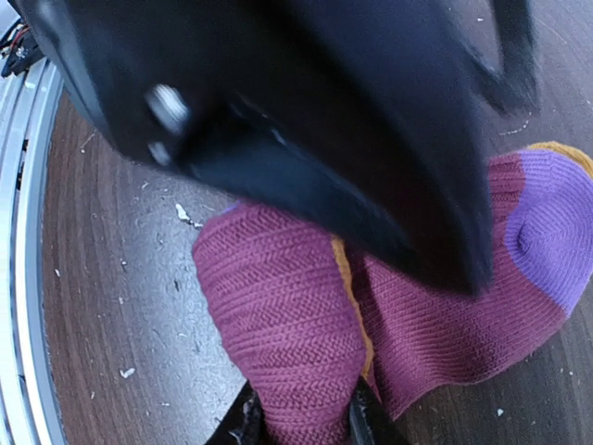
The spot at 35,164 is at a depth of 147 mm.
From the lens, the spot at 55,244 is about 129 mm away.
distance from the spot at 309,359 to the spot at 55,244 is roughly 144 mm
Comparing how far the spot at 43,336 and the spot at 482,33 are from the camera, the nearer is the spot at 43,336.
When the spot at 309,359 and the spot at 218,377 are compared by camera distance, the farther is the spot at 218,377.
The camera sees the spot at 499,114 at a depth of 126 mm.
